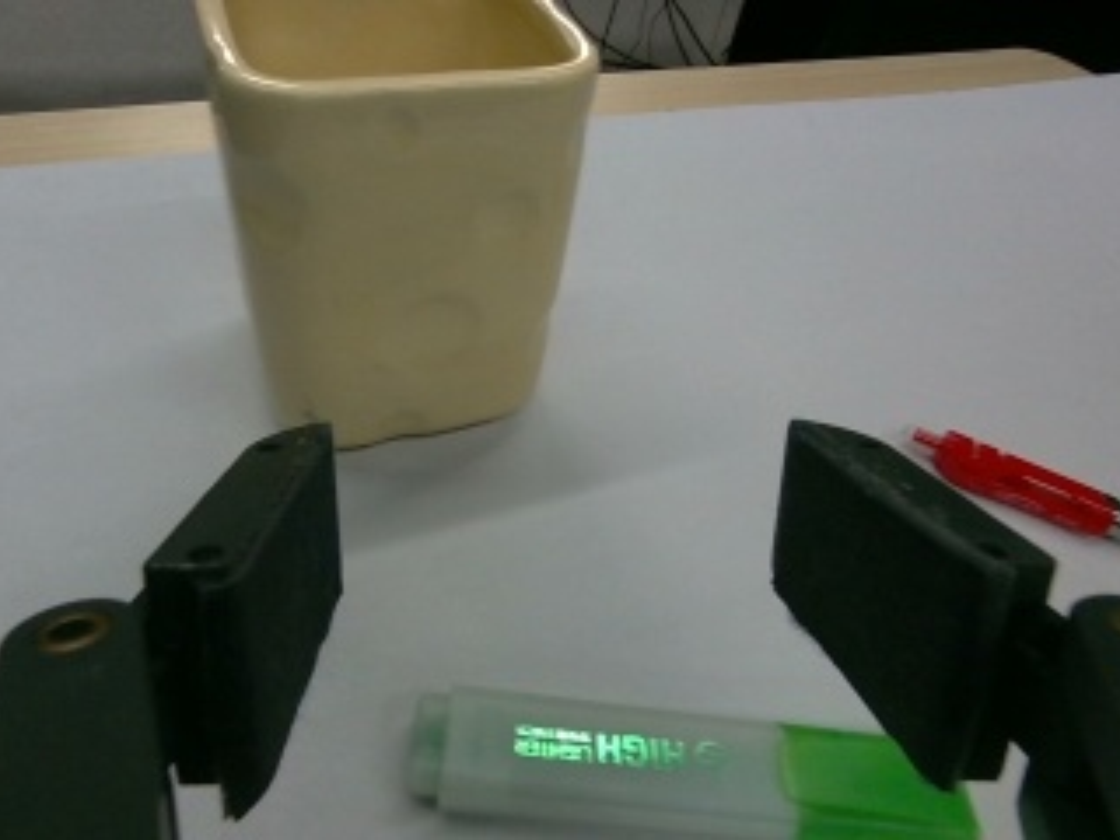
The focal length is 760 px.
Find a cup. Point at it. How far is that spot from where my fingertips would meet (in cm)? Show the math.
Where the fingertips would meet: pixel (564, 470), depth ≈ 11.4 cm
Cup: pixel (400, 106), depth ≈ 15.2 cm
Forward = object depth - fingertip depth = 15.2 - 11.4 = 3.8 cm
Right of the fingertips ≈ -3.0 cm
Down from the fingertips ≈ -7.0 cm
Total distance = sqrt(forward^2 + right^2 + down^2) = sqrt(3.8^2 + (-3.0)^2 + (-7.0)^2) = 8.5 cm
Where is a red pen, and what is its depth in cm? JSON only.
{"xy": [981, 470], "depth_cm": 23.6}
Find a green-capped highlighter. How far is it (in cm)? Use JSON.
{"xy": [533, 757], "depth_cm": 15.8}
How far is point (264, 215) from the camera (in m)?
0.164
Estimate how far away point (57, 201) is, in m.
0.302
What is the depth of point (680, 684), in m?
0.187
